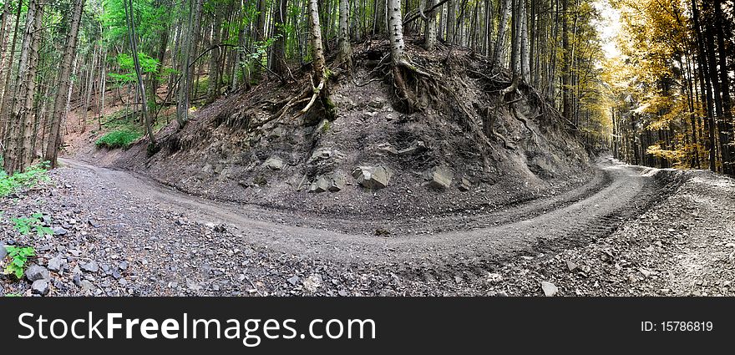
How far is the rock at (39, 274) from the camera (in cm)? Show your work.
Edge pixels: (24, 274), (50, 274)
Real size: about 23.1 cm
Size in pixels = 50 - 24 = 26 px
Focal length: about 320 px
Depth = focal length * real size / size in pixels = 320 * 23.1 / 26 = 284.3 cm
